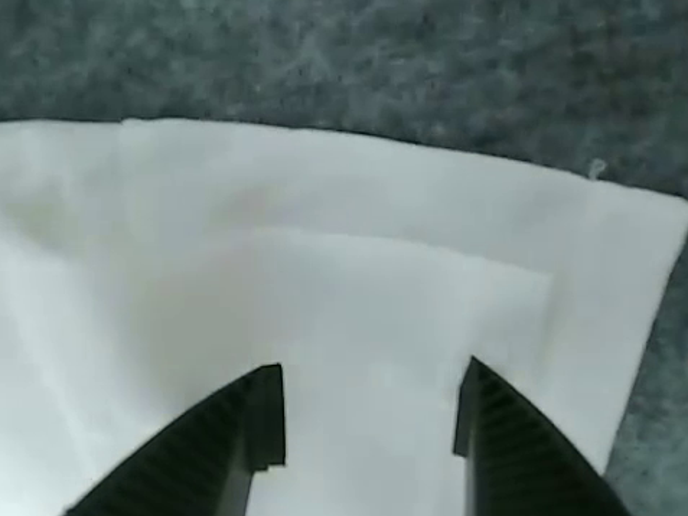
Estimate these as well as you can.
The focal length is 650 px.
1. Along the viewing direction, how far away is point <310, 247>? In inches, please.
5.5
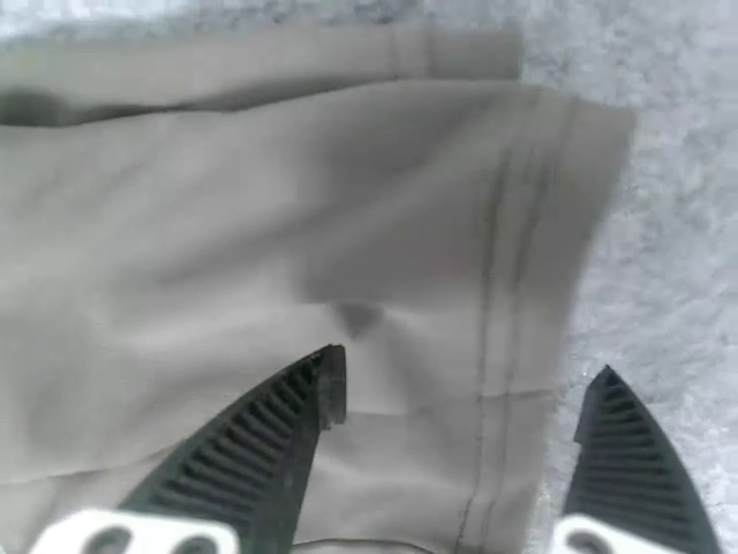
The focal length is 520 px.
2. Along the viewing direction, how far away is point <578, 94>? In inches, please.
4.9
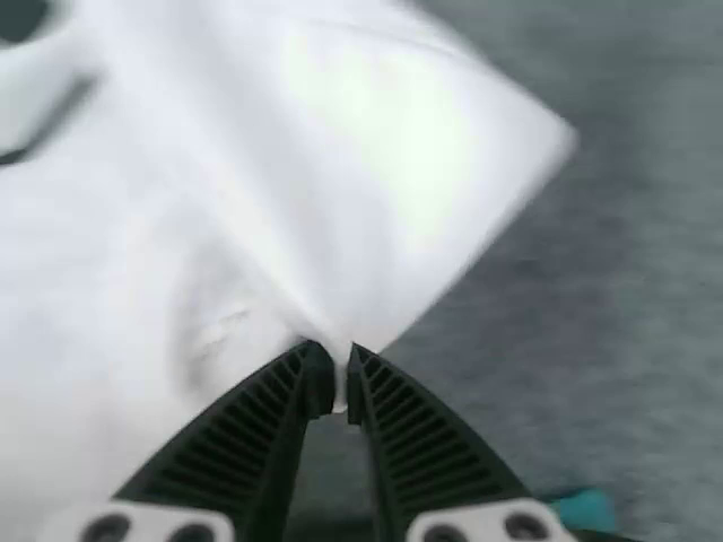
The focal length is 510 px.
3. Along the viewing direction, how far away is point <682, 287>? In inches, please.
9.3
